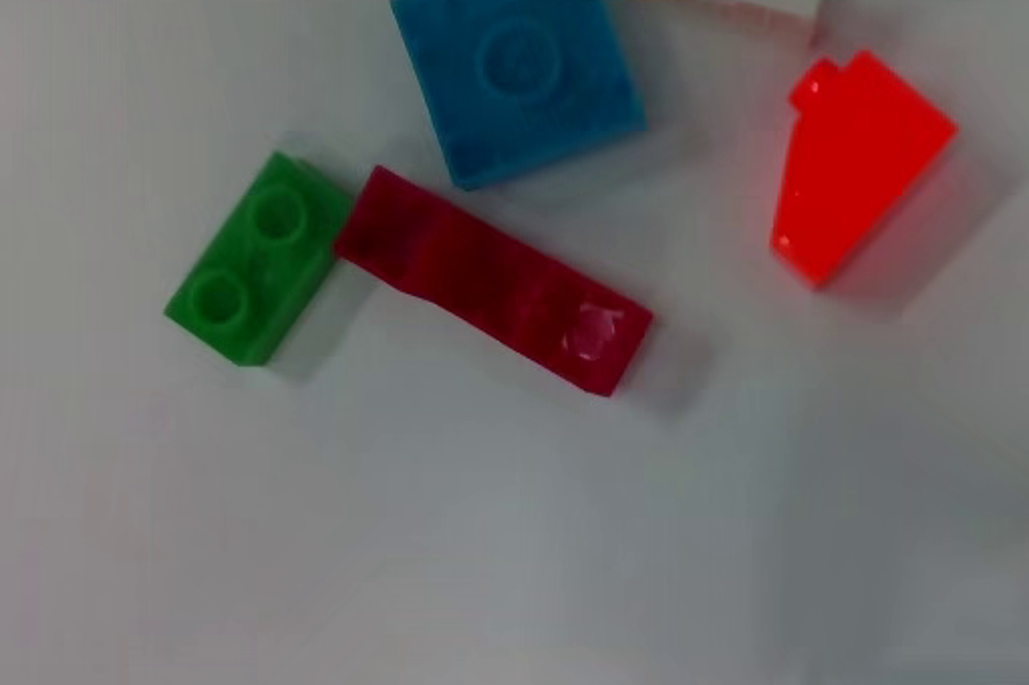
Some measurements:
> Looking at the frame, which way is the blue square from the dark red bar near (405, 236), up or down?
up
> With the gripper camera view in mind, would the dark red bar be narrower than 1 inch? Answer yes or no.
yes
